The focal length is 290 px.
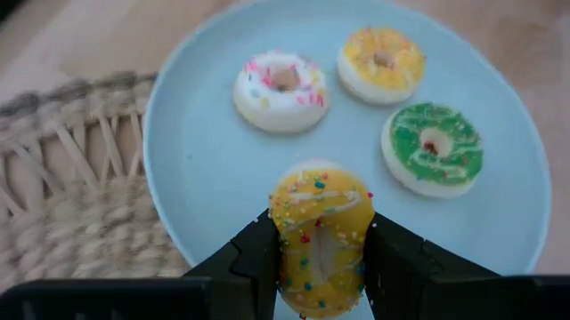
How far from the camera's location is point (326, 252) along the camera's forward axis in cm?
8.3

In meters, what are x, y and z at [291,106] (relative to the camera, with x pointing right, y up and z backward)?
(0.002, 0.024, -0.121)

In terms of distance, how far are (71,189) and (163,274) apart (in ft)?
0.186

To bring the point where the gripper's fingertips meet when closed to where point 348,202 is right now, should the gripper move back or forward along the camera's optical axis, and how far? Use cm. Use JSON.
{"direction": "back", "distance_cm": 2.8}

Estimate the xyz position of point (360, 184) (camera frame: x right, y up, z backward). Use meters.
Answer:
(0.021, -0.006, -0.085)

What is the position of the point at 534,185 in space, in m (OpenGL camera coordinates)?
(0.097, -0.009, -0.112)

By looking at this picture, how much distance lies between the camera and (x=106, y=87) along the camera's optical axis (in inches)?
5.63

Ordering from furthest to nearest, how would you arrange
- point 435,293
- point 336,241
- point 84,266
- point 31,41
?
point 31,41 → point 84,266 → point 336,241 → point 435,293

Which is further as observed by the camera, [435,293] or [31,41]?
[31,41]

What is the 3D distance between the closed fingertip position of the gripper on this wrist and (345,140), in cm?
4.0

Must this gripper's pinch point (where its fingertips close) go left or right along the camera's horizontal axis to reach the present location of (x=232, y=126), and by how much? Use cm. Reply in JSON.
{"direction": "left", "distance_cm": 3.4}

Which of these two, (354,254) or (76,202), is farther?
(76,202)

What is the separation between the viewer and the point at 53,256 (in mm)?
115

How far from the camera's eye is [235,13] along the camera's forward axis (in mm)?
139

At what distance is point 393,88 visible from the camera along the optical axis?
0.125m

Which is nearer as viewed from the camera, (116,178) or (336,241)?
(336,241)

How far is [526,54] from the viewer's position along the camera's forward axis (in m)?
0.164

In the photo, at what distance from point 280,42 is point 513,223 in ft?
0.409

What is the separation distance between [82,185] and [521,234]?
180 millimetres

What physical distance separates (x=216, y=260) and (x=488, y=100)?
13.2cm

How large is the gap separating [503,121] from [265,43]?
0.366ft

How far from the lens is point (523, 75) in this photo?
6.28 inches

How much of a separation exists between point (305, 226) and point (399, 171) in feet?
0.179

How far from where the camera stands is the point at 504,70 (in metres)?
0.160

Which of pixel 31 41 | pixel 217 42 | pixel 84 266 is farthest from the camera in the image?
pixel 31 41

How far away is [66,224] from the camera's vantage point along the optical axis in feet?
0.392

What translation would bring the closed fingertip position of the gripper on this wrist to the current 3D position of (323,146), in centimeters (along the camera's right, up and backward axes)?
(0.6, 2.7, -2.1)
